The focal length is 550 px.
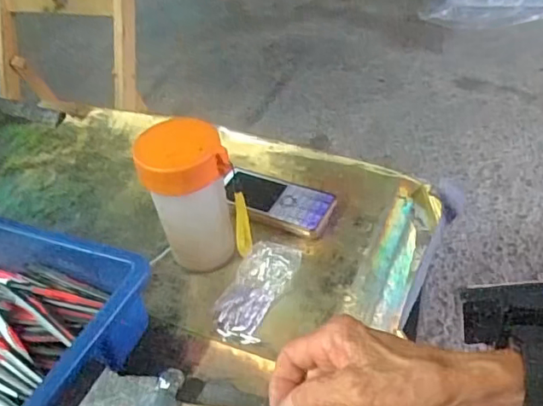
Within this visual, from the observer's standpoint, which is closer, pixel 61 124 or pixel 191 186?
pixel 191 186

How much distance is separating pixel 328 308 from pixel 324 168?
0.592ft

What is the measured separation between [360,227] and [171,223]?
18.3 centimetres

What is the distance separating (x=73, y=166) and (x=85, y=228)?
0.11 m

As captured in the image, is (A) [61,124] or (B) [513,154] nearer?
(A) [61,124]

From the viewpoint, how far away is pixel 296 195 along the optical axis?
1.790 ft

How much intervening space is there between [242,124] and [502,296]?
1392 mm

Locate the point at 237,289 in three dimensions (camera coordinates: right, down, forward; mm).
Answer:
(-30, 76, 482)

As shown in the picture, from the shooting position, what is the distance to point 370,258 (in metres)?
0.50

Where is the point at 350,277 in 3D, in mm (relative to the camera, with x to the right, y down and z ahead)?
(70, 66, 486)

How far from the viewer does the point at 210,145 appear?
43.1cm

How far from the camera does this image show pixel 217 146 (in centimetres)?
43.3

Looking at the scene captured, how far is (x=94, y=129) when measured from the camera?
0.69 m

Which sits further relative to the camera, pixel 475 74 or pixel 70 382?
pixel 475 74

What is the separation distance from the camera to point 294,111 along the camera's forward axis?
1663mm

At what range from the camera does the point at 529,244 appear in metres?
1.20

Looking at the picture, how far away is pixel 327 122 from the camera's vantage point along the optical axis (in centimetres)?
161.4

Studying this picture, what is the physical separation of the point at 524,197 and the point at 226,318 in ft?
3.51

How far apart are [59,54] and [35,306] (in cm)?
184.1

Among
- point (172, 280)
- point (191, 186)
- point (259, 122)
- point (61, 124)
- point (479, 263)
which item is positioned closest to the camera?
point (191, 186)

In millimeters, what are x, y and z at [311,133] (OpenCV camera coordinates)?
(115, -201, 1584)

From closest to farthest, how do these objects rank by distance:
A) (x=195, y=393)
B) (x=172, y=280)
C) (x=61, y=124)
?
(x=195, y=393) → (x=172, y=280) → (x=61, y=124)

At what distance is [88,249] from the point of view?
44.4 centimetres
